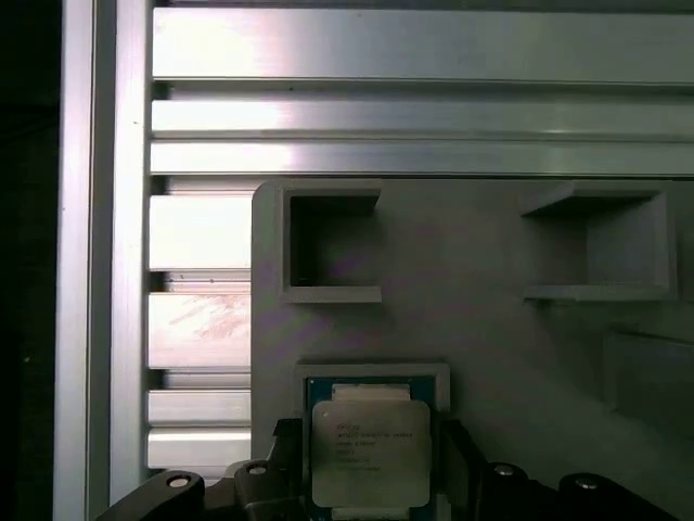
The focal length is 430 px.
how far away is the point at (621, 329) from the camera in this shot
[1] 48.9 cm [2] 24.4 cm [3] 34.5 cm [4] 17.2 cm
[4]
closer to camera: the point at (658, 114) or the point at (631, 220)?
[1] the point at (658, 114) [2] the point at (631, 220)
[2]
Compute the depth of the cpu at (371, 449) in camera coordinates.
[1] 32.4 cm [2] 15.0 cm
[2]
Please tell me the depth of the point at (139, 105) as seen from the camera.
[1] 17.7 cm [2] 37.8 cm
[1]
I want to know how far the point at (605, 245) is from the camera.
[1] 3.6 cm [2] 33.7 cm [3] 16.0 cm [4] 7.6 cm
[3]
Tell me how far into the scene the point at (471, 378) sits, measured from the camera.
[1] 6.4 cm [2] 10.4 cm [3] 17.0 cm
[3]
